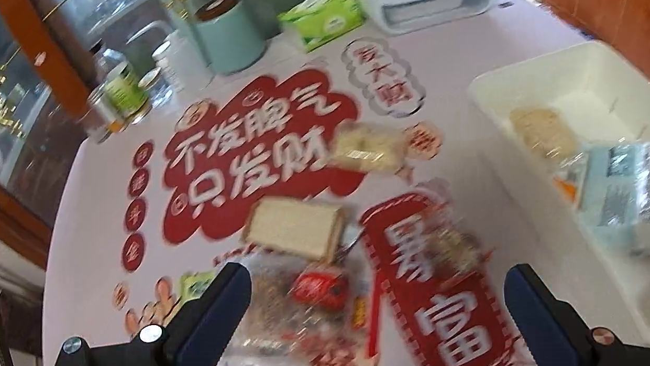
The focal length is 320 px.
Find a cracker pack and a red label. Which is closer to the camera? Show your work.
Cracker pack: at (371, 145), depth ≈ 34.9 cm
Red label: at (314, 289), depth ≈ 24.8 cm
Compare the depths: 24.8 < 34.9
Closer to the camera: red label
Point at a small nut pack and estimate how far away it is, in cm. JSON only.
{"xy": [455, 242], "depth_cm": 27.1}
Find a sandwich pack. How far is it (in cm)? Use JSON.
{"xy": [298, 229], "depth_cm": 30.5}
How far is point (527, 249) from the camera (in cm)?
28.2
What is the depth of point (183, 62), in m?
0.485
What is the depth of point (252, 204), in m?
0.361
